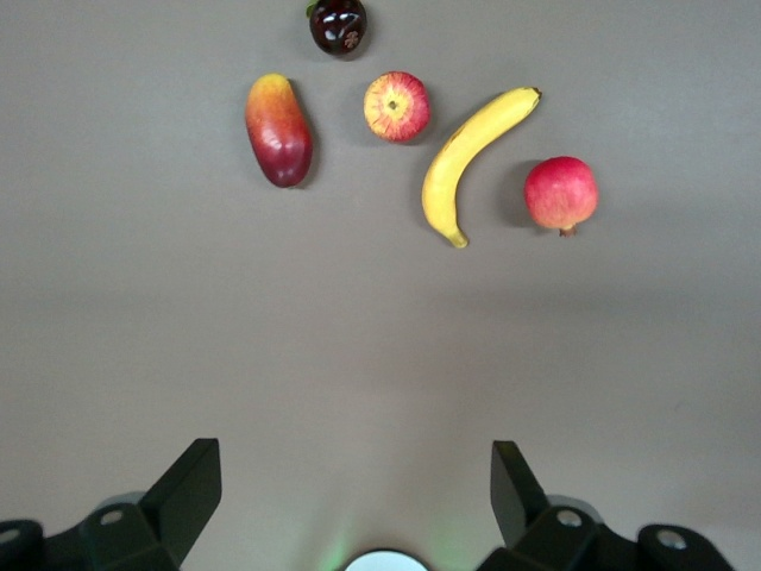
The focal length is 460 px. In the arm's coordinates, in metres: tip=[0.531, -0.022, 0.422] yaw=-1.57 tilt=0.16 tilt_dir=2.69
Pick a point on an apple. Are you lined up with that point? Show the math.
Apple: at (397, 110)
Where the gripper would land: (400, 261)
Error right in the picture ≈ 0.001 m
Error up in the picture ≈ 0.170 m
Picture right, in the arm's axes = (cos(yaw), sin(yaw)) = (cos(-1.57), sin(-1.57)) = (0.001, -1.000)
Picture up, in the arm's axes = (-sin(yaw), cos(yaw)) = (1.000, 0.001)
Move = error right × picture right + error up × picture up = 0.001 × (0.001, -1.000) + 0.170 × (1.000, 0.001) = (0.170, -0.001) m
New position = tip + move = (0.531, -0.022) + (0.170, -0.001) = (0.701, -0.023) m
Distance to move = √(0.170² + (-0.001)²) = 0.170 m
Lined up (within 0.02 m)? 0.170 ≥ 0.02, so no
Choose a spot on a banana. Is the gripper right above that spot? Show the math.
Banana: at (514, 106)
Where the gripper would land: (400, 261)
Error right in the picture ≈ 0.125 m
Error up in the picture ≈ 0.175 m
Picture right, in the arm's axes = (cos(yaw), sin(yaw)) = (cos(-1.57), sin(-1.57)) = (0.001, -1.000)
Picture up, in the arm's axes = (-sin(yaw), cos(yaw)) = (1.000, 0.001)
Move = error right × picture right + error up × picture up = 0.125 × (0.001, -1.000) + 0.175 × (1.000, 0.001) = (0.175, -0.125) m
New position = tip + move = (0.531, -0.022) + (0.175, -0.125) = (0.706, -0.147) m
Distance to move = √(0.175² + (-0.125)²) = 0.215 m
Lined up (within 0.02 m)? 0.215 ≥ 0.02, so no
